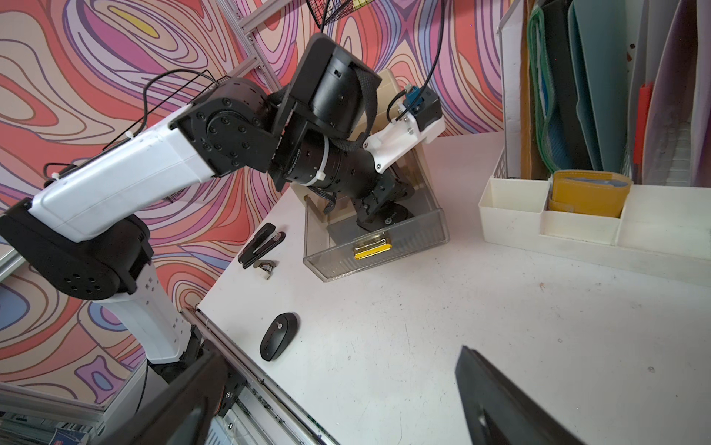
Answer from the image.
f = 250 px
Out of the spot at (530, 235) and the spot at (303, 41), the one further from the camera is the spot at (303, 41).
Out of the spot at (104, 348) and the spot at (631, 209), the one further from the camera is the spot at (104, 348).
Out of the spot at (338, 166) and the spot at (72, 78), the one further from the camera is the spot at (72, 78).
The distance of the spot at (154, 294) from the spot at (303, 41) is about 73 cm.
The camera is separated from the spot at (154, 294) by 40 cm.
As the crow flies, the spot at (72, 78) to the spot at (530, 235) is 98 cm.
